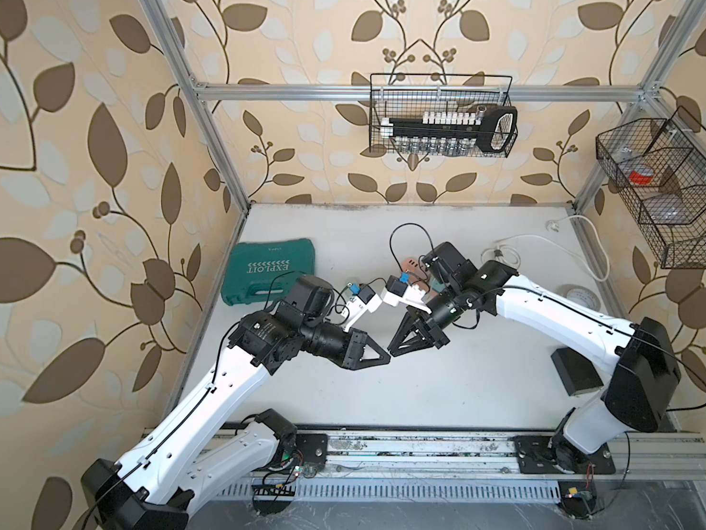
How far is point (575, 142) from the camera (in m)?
1.063
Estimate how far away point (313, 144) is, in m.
1.077
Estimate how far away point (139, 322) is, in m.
0.767
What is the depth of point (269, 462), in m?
0.639
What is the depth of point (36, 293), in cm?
54.8
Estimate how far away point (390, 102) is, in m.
0.946
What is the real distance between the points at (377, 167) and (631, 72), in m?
0.728
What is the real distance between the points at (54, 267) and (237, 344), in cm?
36.4
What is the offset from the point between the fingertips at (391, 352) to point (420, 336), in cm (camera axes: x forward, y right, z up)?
-1.3, 5.4, 3.3
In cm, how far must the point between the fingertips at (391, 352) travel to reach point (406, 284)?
13.6
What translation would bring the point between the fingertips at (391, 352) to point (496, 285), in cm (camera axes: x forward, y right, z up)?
-9.4, 16.9, 13.8
